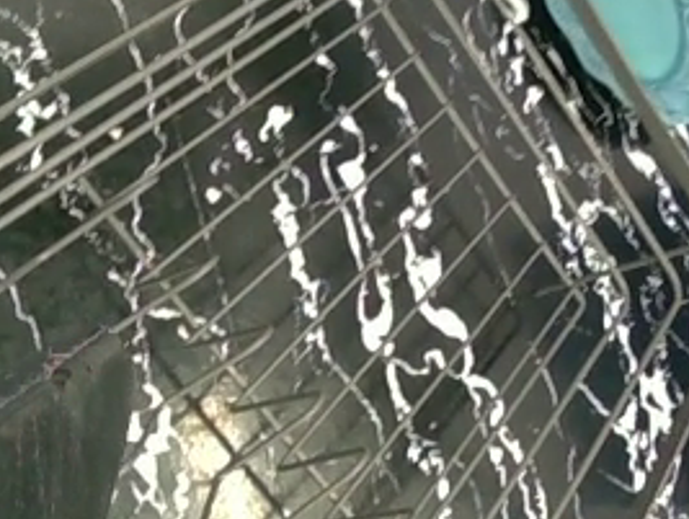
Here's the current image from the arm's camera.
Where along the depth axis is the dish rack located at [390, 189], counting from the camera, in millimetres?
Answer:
That's 506 mm.
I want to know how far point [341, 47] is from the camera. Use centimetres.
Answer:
51.1 cm.
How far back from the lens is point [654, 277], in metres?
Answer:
Point [654, 277] sits about 0.621 m away.
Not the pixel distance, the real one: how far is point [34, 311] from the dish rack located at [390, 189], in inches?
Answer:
About 7.5 in apart.
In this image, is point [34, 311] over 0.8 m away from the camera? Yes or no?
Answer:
no
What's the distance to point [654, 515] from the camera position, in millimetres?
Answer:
I'd say 564 mm.
